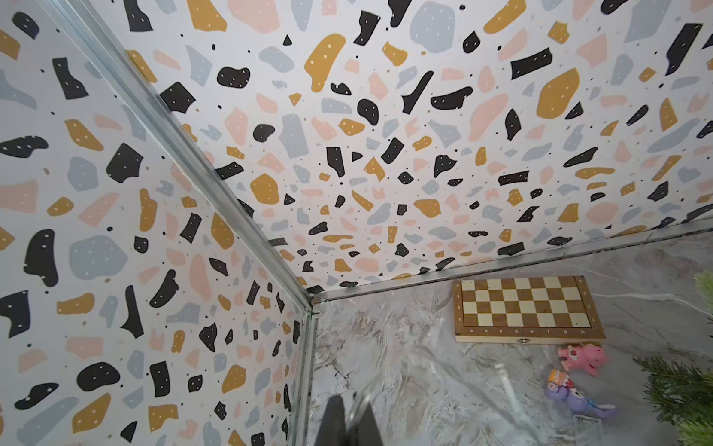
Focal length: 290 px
I need the actual distance from the surface at x=159, y=209 to the surface at x=357, y=257, not the on-screen one. (in meters) Format: JSON Answer: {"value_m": 0.388}
what depth is the surface at x=279, y=236 at
(in meters) Format: JSON Answer: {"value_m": 0.615}
From the camera's point of view, is the surface at x=243, y=78 or the surface at x=629, y=305 farther away? Format: JSON Answer: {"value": "surface at x=629, y=305"}
Can you tell how far the surface at x=356, y=253 is from the camera (meters)? Format: JSON Answer: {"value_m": 0.655}
Now find how far the surface at x=453, y=142 is from the surface at x=243, y=78. (in meters) Format: JSON Answer: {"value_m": 0.333}
Give the depth of the surface at x=453, y=142 relative to the camera. (in meters) Format: JSON Answer: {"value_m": 0.492}
Of the surface at x=159, y=209 and the surface at x=357, y=257, which lies nearer to the camera? Format: JSON Answer: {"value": "surface at x=159, y=209"}
